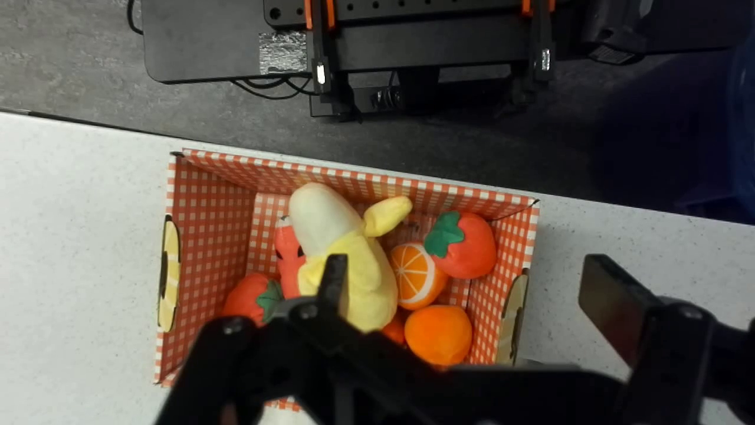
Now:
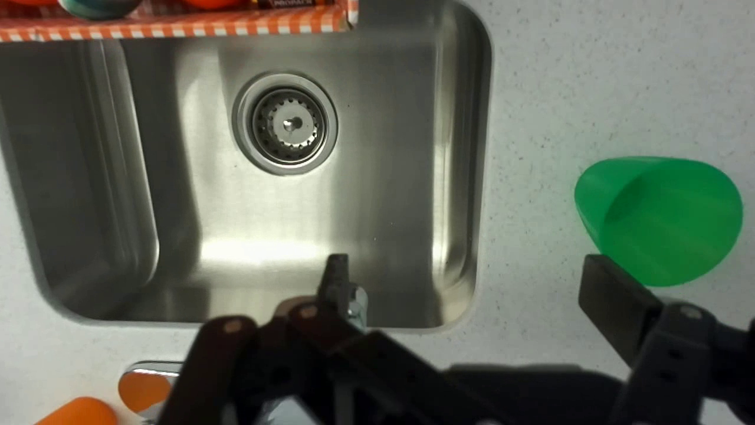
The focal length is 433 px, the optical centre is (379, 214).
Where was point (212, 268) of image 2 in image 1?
out of view
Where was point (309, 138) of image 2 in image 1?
hidden
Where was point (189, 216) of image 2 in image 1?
out of view
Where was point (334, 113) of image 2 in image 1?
hidden
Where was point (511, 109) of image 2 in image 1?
out of view
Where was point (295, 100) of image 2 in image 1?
hidden
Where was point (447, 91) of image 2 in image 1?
hidden
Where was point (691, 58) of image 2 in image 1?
out of view
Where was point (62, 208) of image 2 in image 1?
out of view
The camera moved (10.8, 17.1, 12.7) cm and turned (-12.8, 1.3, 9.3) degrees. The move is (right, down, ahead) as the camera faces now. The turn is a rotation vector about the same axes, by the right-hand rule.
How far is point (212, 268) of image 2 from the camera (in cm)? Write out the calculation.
Same point in image 1: out of view, so can't triangulate
Depth ≈ 52.6 cm
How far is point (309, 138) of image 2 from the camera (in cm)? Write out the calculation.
Same point in image 1: hidden, so can't triangulate
Depth ≈ 49.5 cm
